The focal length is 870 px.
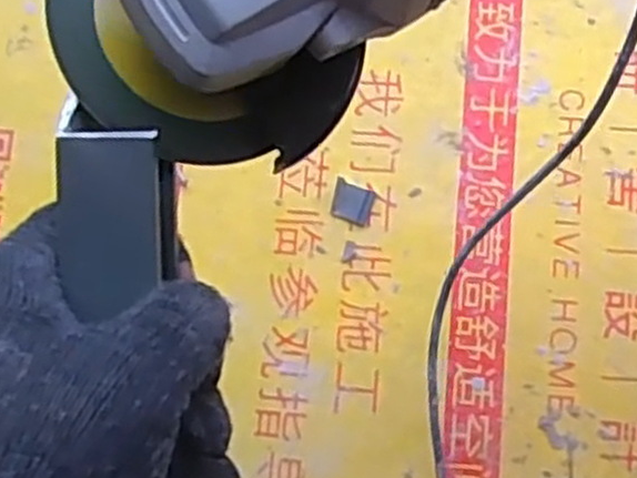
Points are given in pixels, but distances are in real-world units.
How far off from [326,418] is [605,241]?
0.260 m

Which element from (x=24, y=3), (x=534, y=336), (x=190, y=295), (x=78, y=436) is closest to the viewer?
(x=78, y=436)

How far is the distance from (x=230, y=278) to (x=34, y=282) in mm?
442

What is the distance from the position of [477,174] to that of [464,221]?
0.131 feet

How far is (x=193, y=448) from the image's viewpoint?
295mm

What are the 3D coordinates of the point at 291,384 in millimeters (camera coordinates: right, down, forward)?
(-21, 114, 686)

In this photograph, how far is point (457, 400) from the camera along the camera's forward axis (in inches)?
26.43

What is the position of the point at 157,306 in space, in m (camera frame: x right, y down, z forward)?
(-0.045, 0.019, 0.251)

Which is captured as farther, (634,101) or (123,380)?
(634,101)

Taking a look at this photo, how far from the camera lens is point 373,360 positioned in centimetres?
68.3

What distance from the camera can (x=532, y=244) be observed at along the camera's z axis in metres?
0.682

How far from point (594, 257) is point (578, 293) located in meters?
0.031

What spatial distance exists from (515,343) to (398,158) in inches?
6.95

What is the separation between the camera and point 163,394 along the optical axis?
23.6cm

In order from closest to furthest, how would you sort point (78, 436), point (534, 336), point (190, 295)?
point (78, 436) < point (190, 295) < point (534, 336)

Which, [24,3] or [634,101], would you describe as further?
[24,3]

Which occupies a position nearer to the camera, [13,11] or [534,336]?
[534,336]

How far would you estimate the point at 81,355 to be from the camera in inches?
9.37

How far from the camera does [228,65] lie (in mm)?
246

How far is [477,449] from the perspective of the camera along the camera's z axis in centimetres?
66.2

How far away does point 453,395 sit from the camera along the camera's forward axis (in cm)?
67.3

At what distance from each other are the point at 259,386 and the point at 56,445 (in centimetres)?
46.6

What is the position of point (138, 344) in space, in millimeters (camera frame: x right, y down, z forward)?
(-48, 28, 237)
